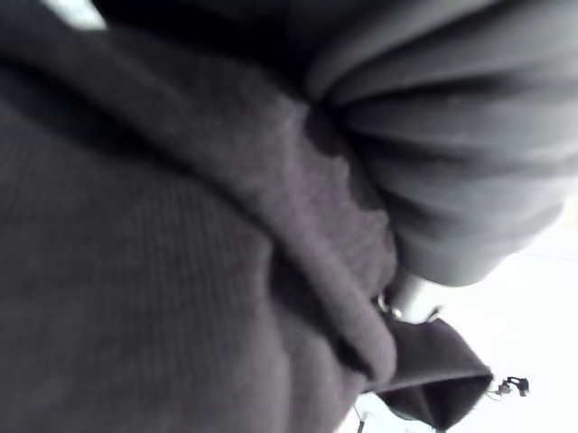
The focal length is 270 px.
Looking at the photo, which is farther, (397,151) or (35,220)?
(397,151)

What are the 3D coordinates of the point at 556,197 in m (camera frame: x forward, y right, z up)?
(0.069, 0.066, 0.007)

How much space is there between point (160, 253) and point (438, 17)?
2.64 inches

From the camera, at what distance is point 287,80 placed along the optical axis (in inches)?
2.51

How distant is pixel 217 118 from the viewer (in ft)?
0.184

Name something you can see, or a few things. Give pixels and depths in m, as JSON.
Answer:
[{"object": "black cloth", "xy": [163, 271], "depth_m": 0.052}]

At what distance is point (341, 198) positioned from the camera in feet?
0.237

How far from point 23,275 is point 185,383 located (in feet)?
0.106

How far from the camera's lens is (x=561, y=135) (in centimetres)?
5.9

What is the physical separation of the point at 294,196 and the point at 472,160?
0.043 m

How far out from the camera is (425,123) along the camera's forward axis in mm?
61

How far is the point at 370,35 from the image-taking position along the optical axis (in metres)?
0.054

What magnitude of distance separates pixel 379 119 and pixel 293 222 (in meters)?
0.033

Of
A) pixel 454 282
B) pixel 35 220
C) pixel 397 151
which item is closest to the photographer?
pixel 35 220

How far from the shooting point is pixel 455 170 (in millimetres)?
67

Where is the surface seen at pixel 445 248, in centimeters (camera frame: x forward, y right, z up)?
(8.5, 4.6, -0.7)

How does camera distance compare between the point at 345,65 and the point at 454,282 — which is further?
the point at 454,282

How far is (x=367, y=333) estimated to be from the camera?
0.072 meters
